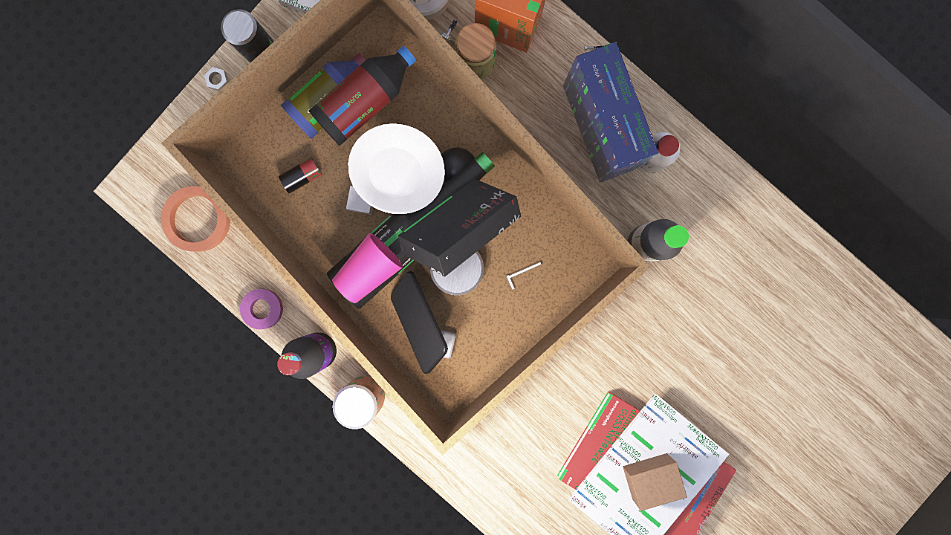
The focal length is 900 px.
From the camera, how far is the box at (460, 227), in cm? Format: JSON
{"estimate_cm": 129}

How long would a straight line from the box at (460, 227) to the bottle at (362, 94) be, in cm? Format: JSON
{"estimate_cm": 25}

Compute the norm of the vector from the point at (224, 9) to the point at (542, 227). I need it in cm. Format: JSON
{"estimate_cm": 113}

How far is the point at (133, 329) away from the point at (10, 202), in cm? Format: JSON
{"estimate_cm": 42}

